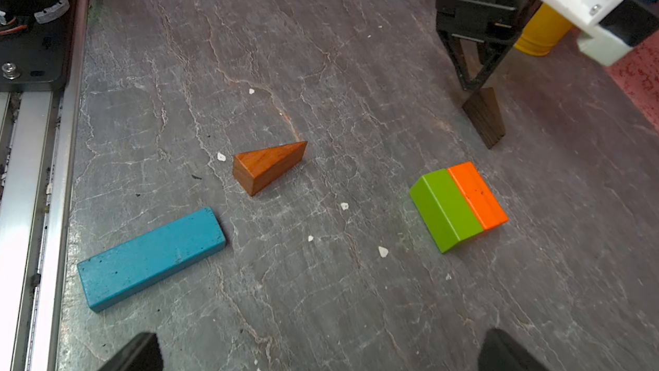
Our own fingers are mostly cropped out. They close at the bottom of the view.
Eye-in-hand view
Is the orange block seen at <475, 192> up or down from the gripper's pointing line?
down
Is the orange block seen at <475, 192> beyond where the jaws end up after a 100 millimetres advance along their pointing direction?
Yep
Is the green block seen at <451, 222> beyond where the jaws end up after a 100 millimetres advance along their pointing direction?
Yep
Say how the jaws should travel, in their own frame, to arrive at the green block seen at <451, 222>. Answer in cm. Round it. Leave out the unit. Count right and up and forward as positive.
(+11, -9, +18)
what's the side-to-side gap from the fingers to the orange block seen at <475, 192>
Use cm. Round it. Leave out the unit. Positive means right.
+14
